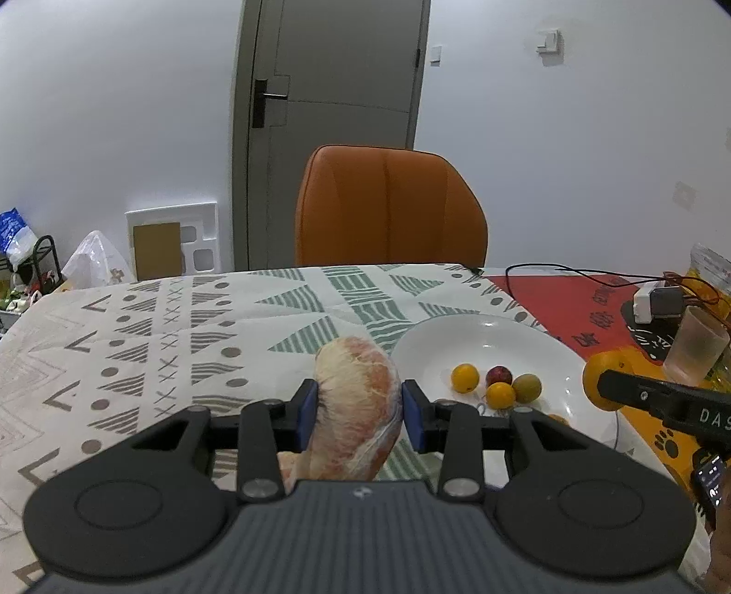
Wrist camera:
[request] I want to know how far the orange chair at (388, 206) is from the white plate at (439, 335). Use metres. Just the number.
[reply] 0.518
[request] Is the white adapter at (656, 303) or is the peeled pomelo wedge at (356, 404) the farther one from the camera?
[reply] white adapter
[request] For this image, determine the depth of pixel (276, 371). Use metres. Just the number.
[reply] 0.287
